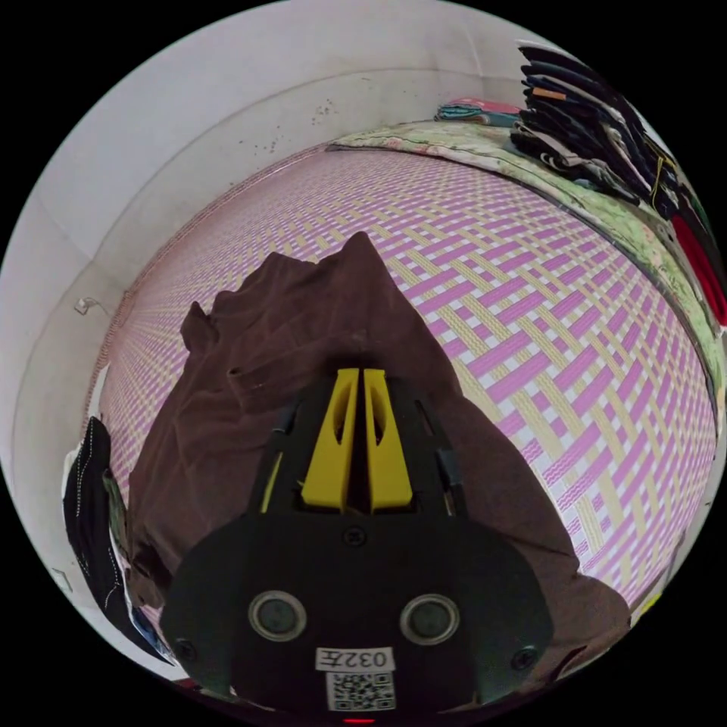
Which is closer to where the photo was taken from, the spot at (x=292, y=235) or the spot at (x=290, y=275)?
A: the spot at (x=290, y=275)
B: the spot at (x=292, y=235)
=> A
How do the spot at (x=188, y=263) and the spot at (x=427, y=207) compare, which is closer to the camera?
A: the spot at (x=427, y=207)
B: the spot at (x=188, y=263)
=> A
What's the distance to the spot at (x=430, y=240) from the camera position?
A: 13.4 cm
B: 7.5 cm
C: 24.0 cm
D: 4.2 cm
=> C
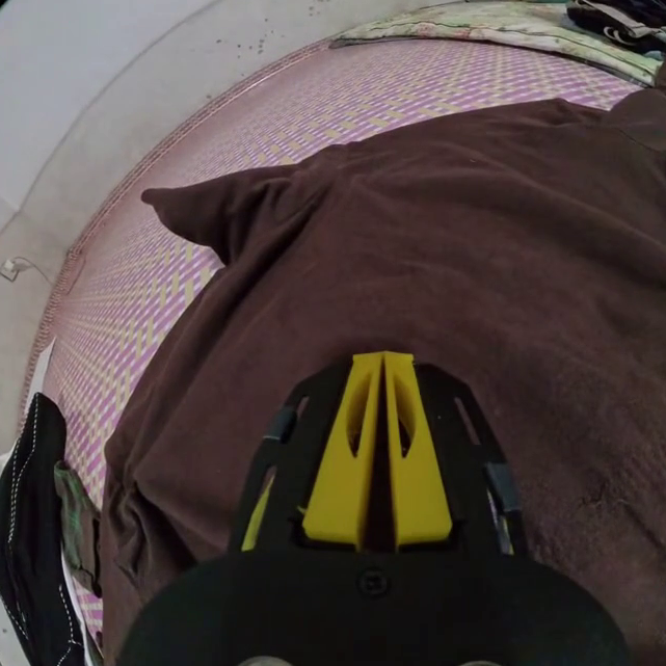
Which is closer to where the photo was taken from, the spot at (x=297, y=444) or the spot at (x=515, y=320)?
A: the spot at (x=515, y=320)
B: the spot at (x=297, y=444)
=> B
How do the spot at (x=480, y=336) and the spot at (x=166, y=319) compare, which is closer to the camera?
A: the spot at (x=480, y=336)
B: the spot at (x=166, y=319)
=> A
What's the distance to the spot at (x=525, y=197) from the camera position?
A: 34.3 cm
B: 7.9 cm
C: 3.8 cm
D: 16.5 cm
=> D
